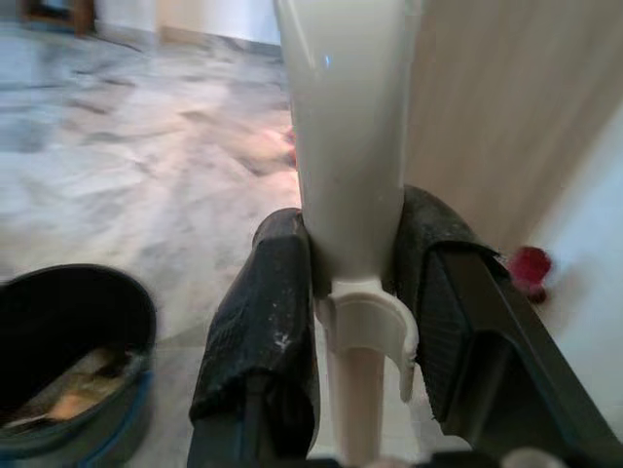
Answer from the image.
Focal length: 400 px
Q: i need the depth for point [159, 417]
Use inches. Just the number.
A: 31.3
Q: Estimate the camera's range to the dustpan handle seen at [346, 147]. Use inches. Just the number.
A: 2.6
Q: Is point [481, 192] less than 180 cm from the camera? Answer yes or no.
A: yes
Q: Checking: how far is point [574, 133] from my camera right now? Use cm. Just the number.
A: 85.3
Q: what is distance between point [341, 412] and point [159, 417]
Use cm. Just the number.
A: 82.5
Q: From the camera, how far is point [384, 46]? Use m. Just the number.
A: 0.061
